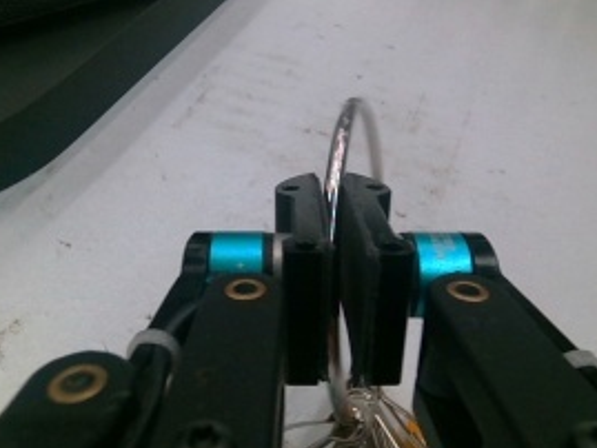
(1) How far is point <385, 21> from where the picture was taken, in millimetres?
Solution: Point <385, 21> sits about 272 mm away.
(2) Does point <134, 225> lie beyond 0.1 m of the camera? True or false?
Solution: True
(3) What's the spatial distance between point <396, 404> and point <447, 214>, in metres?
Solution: approx 0.087 m
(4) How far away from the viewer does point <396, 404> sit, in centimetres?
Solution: 13.5 cm, roughly.
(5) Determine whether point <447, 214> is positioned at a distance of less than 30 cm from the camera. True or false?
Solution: True
